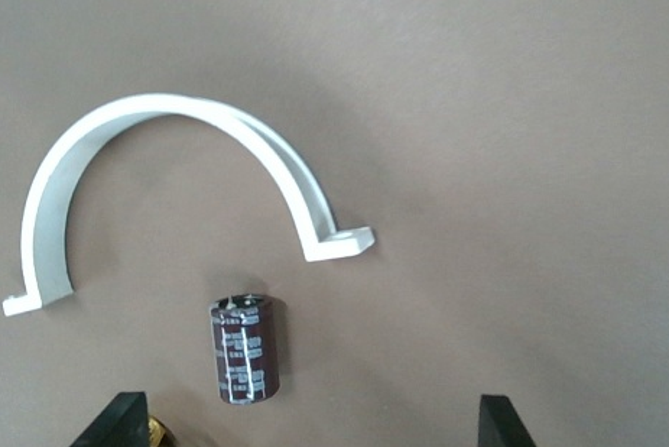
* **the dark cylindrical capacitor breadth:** 3 cm
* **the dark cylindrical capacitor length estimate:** 5 cm
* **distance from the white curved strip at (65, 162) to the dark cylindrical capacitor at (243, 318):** 12 cm
